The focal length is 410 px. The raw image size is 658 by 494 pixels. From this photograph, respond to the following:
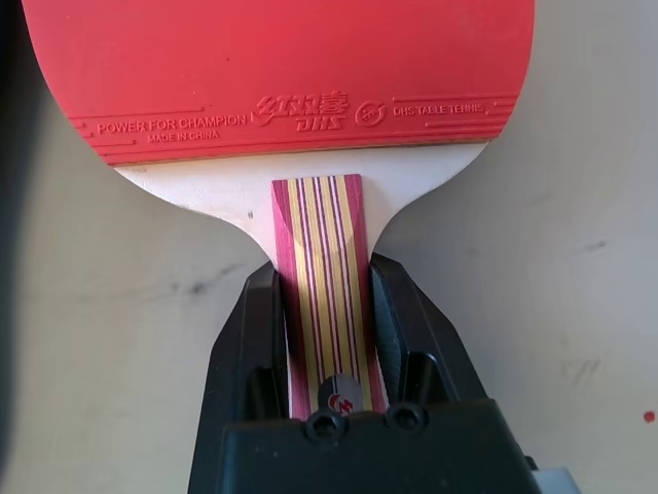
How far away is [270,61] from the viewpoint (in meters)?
0.10

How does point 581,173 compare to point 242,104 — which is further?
point 581,173

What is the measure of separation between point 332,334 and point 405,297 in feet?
0.08

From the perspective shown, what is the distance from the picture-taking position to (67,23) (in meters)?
0.10

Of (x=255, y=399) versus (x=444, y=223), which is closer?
(x=255, y=399)

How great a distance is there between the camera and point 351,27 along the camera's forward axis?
0.326ft

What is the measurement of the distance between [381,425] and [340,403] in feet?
0.17

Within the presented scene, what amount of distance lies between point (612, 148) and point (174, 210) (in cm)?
15.6

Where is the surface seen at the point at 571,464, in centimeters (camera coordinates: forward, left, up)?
(14.5, -9.0, -7.9)

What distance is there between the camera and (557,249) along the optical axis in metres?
0.14

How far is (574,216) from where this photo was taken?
14.5 cm

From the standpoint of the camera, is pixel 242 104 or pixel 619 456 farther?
pixel 619 456

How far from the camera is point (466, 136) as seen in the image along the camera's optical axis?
0.11 meters

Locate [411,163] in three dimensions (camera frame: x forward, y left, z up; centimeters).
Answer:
(11.5, -2.5, 2.4)

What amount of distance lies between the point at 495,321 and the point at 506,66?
8.4 cm

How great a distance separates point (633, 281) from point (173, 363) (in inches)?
6.57

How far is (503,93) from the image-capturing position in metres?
0.11

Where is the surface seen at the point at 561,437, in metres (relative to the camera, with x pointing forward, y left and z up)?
(0.144, -0.086, -0.069)

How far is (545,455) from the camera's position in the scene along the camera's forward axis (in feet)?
0.47

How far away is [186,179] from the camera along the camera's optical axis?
0.362 feet

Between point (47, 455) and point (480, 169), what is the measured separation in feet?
0.56
